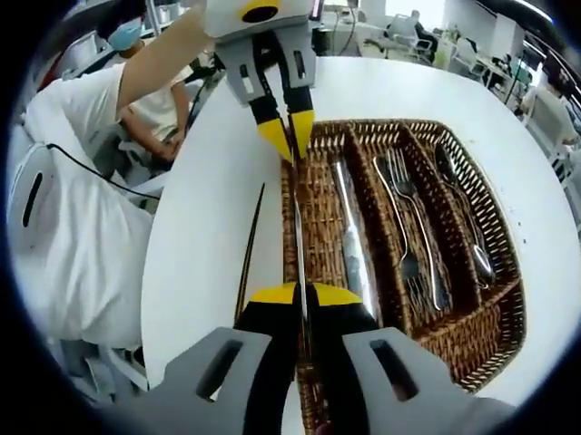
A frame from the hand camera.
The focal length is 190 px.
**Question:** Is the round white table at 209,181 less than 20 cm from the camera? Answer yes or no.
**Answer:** No

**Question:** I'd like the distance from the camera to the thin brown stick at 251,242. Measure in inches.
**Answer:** I'd say 8.1 in.

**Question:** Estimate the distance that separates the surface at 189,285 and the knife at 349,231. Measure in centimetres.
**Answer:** 19.2 cm or so.

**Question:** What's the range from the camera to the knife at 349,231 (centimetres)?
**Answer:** 19.2 cm, roughly.

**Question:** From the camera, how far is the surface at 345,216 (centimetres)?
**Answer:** Looks like 20.3 cm.

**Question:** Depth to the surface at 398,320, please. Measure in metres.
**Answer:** I'd say 0.115 m.

